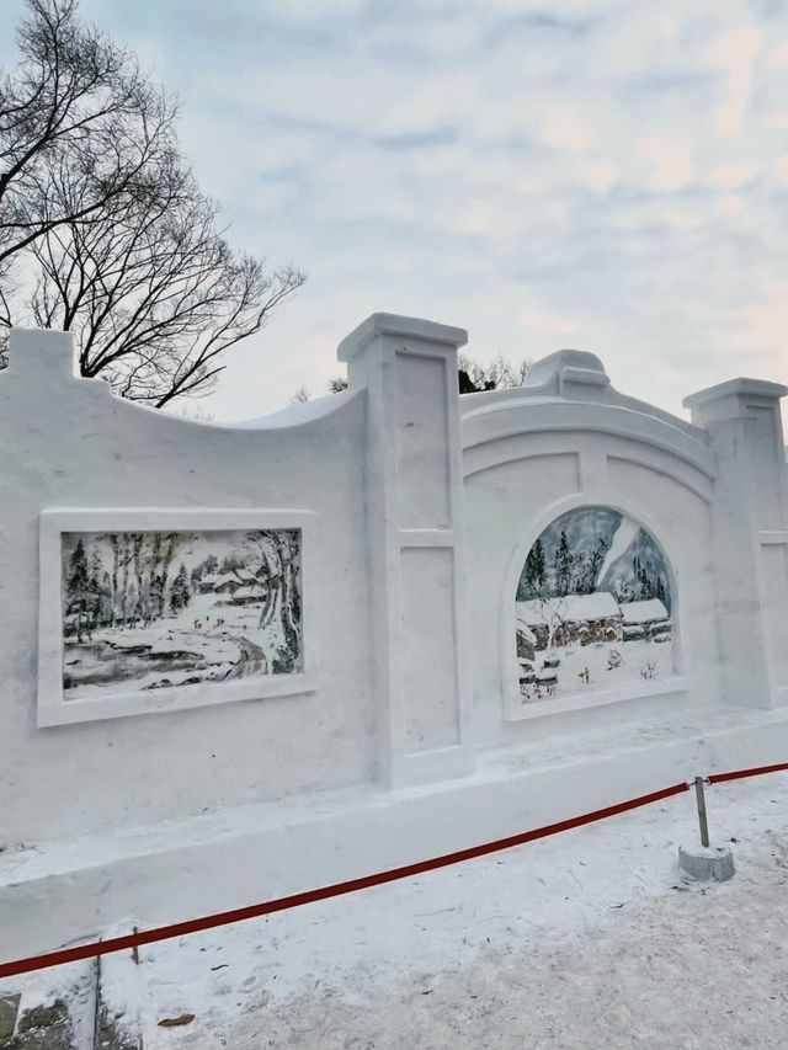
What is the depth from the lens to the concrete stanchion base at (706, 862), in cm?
422.7
